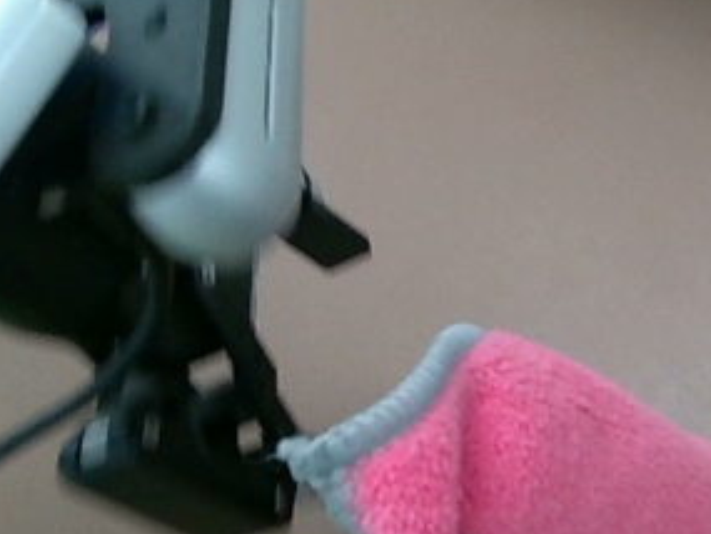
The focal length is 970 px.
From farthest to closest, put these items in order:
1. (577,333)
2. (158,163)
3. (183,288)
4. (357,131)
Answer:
(357,131) > (577,333) > (183,288) > (158,163)

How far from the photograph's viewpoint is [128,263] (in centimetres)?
24.6

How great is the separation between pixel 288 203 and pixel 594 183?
0.447 meters

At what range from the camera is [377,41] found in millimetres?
741

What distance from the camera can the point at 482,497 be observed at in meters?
0.166

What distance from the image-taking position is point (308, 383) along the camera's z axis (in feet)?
2.126

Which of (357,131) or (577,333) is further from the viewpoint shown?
(357,131)

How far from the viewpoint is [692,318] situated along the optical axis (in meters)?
0.553

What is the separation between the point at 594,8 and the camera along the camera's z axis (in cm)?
66.9

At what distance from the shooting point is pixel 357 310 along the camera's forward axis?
0.654 meters

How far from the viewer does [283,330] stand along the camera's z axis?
2.205ft

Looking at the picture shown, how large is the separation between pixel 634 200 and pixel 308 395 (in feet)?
0.810

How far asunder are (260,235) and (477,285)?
430 mm

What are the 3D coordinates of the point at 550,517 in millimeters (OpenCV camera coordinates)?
(35, 45, 172)

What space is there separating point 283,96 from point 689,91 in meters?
0.474

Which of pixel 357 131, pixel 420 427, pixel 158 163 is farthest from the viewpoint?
pixel 357 131

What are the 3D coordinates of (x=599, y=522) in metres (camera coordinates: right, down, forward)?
(0.048, 0.050, 0.184)

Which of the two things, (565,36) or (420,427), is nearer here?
(420,427)

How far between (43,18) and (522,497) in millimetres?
120

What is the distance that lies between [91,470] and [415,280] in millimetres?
413

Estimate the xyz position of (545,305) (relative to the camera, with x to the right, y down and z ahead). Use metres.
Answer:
(0.119, 0.024, 0.597)

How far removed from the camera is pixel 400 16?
0.742 metres

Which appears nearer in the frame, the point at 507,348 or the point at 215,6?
the point at 507,348
